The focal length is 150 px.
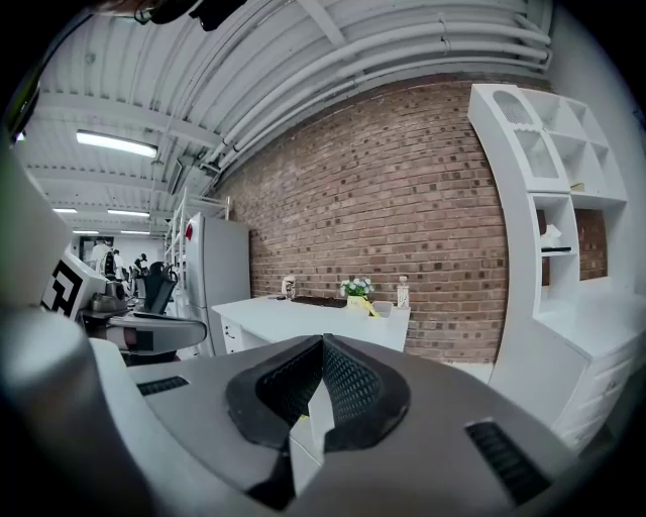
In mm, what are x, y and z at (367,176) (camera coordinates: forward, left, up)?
(936, -296, 569)

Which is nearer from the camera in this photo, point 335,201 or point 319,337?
point 319,337

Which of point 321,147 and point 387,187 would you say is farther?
point 321,147

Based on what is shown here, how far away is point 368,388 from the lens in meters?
0.056

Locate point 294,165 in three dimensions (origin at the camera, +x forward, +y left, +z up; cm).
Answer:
(128.3, 27.8, 89.2)

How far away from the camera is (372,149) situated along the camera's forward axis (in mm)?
907

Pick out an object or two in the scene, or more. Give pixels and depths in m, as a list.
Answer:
- knife [371, 308]: 0.588 m

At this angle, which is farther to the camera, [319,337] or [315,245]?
[315,245]

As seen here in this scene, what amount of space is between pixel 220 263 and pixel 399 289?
4.754 feet

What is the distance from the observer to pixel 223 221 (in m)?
1.293

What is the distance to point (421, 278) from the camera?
2.569 feet

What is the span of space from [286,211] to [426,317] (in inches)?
52.70

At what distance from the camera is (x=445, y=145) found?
2.164 ft

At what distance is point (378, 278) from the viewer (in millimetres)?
918

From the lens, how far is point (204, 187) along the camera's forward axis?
2.228 m

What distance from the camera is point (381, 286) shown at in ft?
2.973

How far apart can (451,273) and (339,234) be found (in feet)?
2.405

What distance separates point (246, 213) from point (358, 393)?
197.5cm
